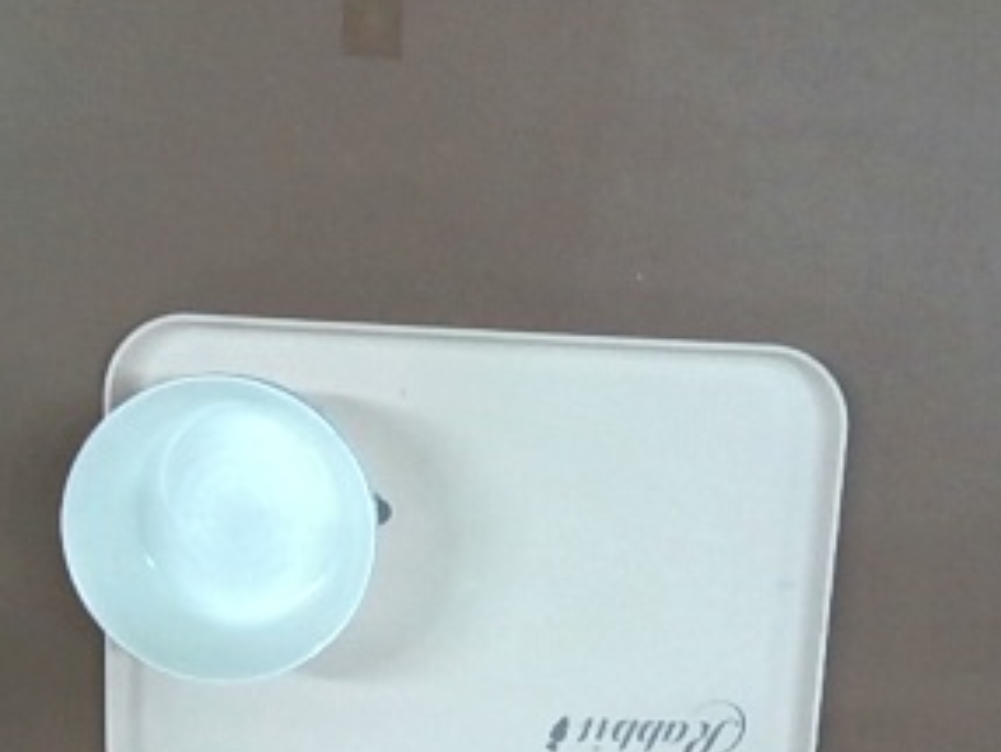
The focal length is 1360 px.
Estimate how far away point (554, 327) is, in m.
0.56
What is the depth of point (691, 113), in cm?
54.6
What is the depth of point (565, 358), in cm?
56.2
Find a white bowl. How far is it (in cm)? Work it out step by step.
Position in the image: (218, 515)
Opposite edges: (64, 528), (376, 528)
Size in pixels = 376 - 64 = 312 px
Physical size ≈ 11.8 cm
Distance from the camera = focal length * physical size / size in pixels = 1360 * 11.8 / 312 = 51.4 cm
